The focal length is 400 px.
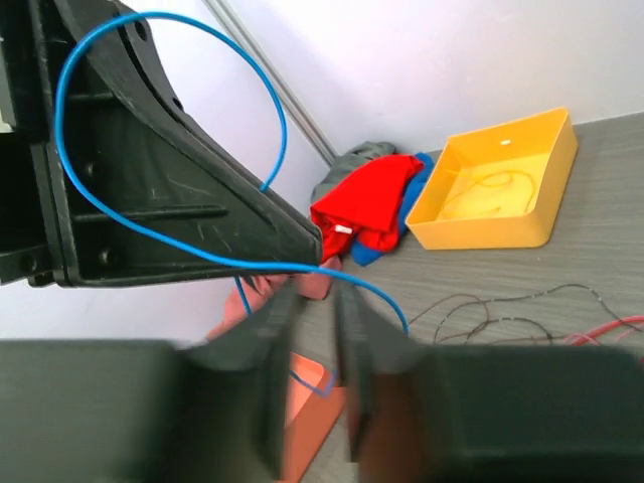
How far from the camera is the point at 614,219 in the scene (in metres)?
0.437

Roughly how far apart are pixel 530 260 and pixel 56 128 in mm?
483

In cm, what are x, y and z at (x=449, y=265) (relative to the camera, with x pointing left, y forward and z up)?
(-17.4, 54.5, -3.3)

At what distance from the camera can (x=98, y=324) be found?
706 millimetres

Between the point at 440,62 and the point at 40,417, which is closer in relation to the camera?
the point at 40,417

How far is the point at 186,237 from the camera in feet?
0.455

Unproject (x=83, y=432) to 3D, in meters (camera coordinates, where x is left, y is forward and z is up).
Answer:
(0.018, 0.030, -0.015)

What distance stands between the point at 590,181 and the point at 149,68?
0.535m

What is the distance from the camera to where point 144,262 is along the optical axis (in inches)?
5.53

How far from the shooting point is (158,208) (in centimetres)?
13.6

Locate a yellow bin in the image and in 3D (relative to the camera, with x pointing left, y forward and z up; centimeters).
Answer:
[483, 231], at (-20.3, 49.9, 1.2)

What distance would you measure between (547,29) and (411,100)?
0.255 meters

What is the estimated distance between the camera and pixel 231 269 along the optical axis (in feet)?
0.452

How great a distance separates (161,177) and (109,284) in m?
0.040

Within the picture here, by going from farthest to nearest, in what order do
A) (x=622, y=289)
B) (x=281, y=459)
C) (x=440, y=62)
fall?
(x=440, y=62), (x=622, y=289), (x=281, y=459)

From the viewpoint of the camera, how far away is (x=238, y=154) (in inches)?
33.82

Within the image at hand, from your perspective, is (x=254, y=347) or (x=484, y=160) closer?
(x=254, y=347)

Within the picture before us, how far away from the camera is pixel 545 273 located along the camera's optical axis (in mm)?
443
